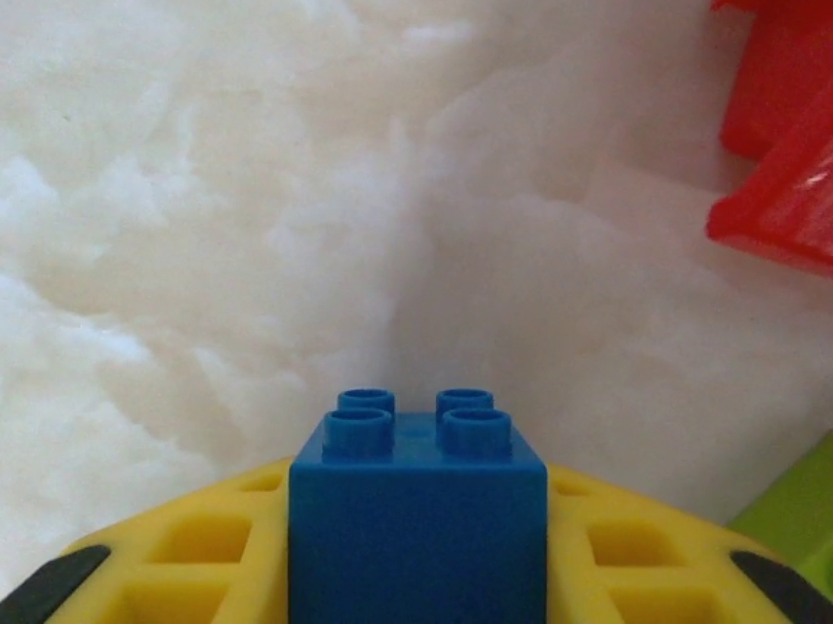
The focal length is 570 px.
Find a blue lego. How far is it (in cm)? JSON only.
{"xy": [416, 522], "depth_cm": 6.4}
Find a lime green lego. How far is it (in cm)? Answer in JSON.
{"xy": [819, 515], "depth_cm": 9.8}
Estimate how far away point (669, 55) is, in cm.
11.4
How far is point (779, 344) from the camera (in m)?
0.113
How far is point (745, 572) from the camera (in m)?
0.060
